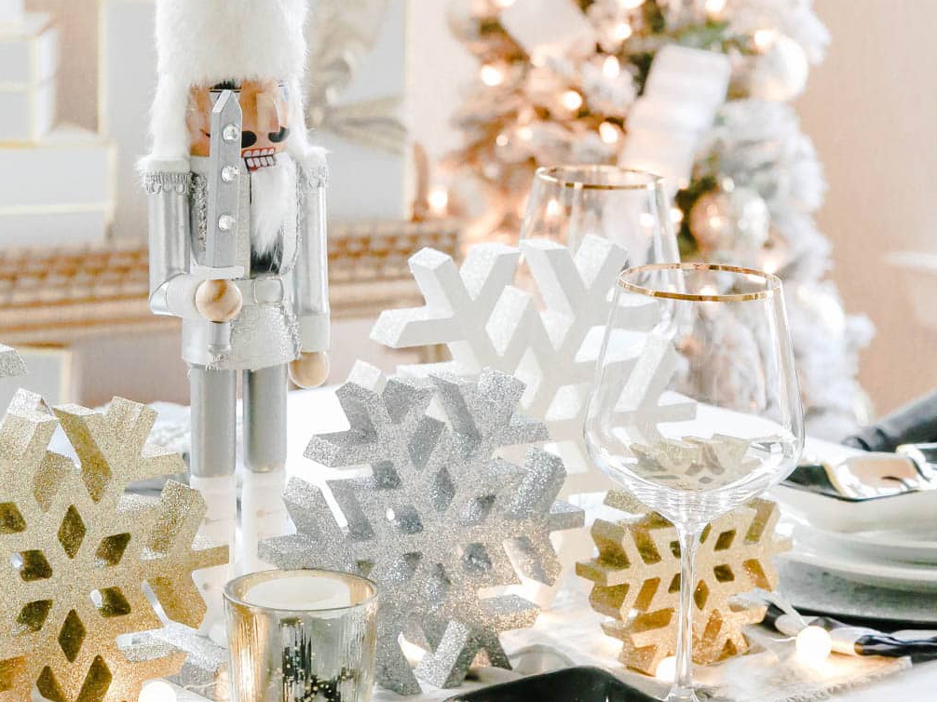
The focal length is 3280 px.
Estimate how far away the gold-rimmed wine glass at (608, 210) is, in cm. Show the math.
Edges: (527, 200), (675, 233)
Actual span ≈ 9.6 cm
Span in the image = sqrt((675 - 527)^2 + (233 - 200)^2) = 152 px
Depth = focal length * actual span / span in the image = 3280 * 9.6 / 152 = 207.2 cm
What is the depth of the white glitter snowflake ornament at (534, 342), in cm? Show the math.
Edges: (589, 235), (589, 494)
Actual span ≈ 16.1 cm
Span in the image = 494 - 235 = 259 px
Depth = focal length * actual span / span in the image = 3280 * 16.1 / 259 = 203.9 cm
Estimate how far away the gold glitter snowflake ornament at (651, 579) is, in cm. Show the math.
Edges: (576, 572), (778, 574)
Actual span ≈ 11.5 cm
Span in the image = sqrt((778 - 576)^2 + (574 - 572)^2) = 202 px
Depth = focal length * actual span / span in the image = 3280 * 11.5 / 202 = 186.7 cm
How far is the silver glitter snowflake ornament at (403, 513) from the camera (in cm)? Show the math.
Edges: (417, 377), (417, 694)
Actual span ≈ 17.7 cm
Span in the image = 694 - 377 = 317 px
Depth = focal length * actual span / span in the image = 3280 * 17.7 / 317 = 183.1 cm
